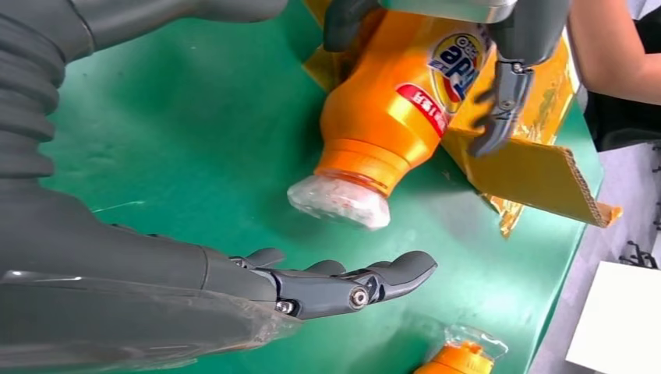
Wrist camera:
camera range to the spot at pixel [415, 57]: 14.3 centimeters
